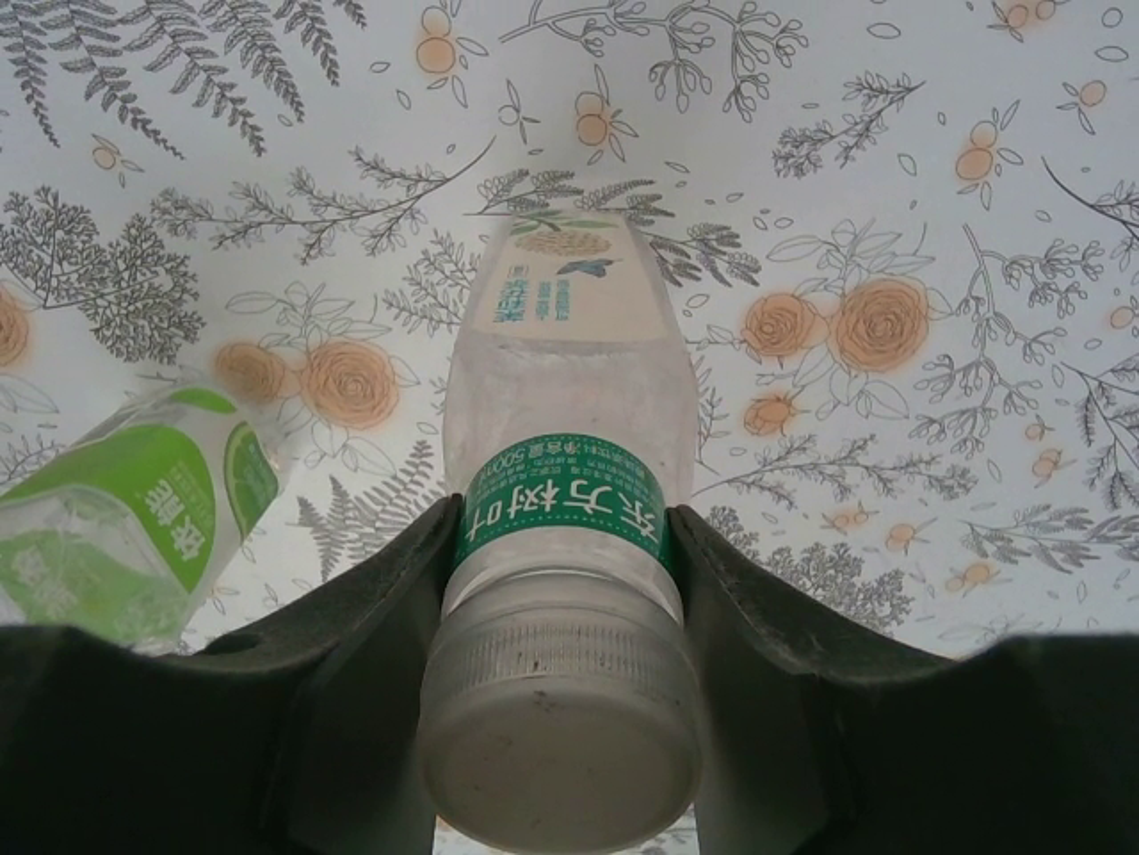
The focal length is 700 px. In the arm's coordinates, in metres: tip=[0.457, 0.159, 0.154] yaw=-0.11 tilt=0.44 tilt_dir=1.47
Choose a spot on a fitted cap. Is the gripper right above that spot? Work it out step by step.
Fitted cap: pixel (561, 713)
Going straight down, the gripper lands at: (564, 514)
Error right in the picture ≈ 0.000 m
Error up in the picture ≈ 0.007 m (as if seen from straight overhead; perspective puts the point's pixel below the landing spot)
Picture right, in the arm's axes = (cos(yaw), sin(yaw)) = (cos(-0.11), sin(-0.11)) = (0.994, -0.110)
Picture up, in the arm's axes = (-sin(yaw), cos(yaw)) = (0.110, 0.994)
Move = error right * picture right + error up * picture up = 0.000 * (0.994, -0.110) + 0.007 * (0.110, 0.994) = (0.001, 0.007) m
Goal = tip + move = (0.457, 0.159) + (0.001, 0.007) = (0.458, 0.166) m
Distance to move = sqrt(0.001^2 + 0.007^2) = 0.007 m
Lined up (within 0.02 m)? 0.007 < 0.02, so yes
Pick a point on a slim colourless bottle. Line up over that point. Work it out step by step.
Slim colourless bottle: pixel (561, 383)
Going straight down, the gripper lands at: (564, 514)
Error right in the picture ≈ -0.002 m
Error up in the picture ≈ 0.024 m
Picture right, in the arm's axes = (cos(yaw), sin(yaw)) = (cos(-0.11), sin(-0.11)) = (0.994, -0.110)
Picture up, in the arm's axes = (-sin(yaw), cos(yaw)) = (0.110, 0.994)
Move = error right * picture right + error up * picture up = -0.002 * (0.994, -0.110) + 0.024 * (0.110, 0.994) = (0.001, 0.024) m
Goal = tip + move = (0.457, 0.159) + (0.001, 0.024) = (0.458, 0.183) m
Distance to move = sqrt(0.001^2 + 0.024^2) = 0.024 m
Lined up already (within 0.02 m)? 0.024 >= 0.02, so no
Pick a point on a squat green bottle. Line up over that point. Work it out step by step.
Squat green bottle: pixel (127, 535)
Going straight down, the gripper lands at: (564, 514)
Error right in the picture ≈ -0.127 m
Error up in the picture ≈ -0.033 m
Picture right, in the arm's axes = (cos(yaw), sin(yaw)) = (cos(-0.11), sin(-0.11)) = (0.994, -0.110)
Picture up, in the arm's axes = (-sin(yaw), cos(yaw)) = (0.110, 0.994)
Move = error right * picture right + error up * picture up = -0.127 * (0.994, -0.110) + (-0.033) * (0.110, 0.994) = (-0.130, -0.019) m
Goal = tip + move = (0.457, 0.159) + (-0.130, -0.019) = (0.327, 0.140) m
Distance to move = sqrt((-0.130)^2 + (-0.019)^2) = 0.131 m
Lined up already (within 0.02 m)? 0.131 >= 0.02, so no
